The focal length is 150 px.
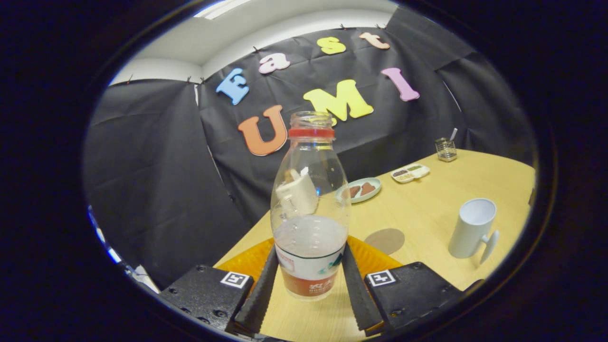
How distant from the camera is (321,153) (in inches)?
3.81

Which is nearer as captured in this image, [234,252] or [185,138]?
[234,252]

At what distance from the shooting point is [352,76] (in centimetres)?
72.7

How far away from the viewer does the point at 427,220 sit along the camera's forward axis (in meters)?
0.273

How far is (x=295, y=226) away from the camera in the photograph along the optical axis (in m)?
0.094

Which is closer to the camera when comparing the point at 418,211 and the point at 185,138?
the point at 418,211

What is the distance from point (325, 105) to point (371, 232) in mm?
767

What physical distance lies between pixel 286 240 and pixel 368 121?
0.845 m

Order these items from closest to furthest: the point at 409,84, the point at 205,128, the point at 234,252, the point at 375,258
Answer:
the point at 375,258 < the point at 234,252 < the point at 409,84 < the point at 205,128

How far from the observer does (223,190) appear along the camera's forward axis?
0.875 m

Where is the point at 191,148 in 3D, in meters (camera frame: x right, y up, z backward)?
(-0.741, 0.173, -0.740)

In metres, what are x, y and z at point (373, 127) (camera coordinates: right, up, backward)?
(0.362, 0.289, -0.762)

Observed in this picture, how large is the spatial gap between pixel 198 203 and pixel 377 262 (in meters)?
0.916

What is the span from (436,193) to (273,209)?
1.668 ft

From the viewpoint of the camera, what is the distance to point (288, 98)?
32.06 inches

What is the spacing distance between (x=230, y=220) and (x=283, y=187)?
3.084ft

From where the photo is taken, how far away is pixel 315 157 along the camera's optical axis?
96 millimetres

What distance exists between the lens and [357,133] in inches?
30.88

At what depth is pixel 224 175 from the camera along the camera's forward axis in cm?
91.8

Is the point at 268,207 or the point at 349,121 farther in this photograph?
the point at 268,207

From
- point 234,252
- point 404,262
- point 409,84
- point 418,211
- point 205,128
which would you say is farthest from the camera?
point 205,128

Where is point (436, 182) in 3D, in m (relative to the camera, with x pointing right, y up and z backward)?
(0.472, -0.042, -0.410)

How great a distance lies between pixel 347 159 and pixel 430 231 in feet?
2.051
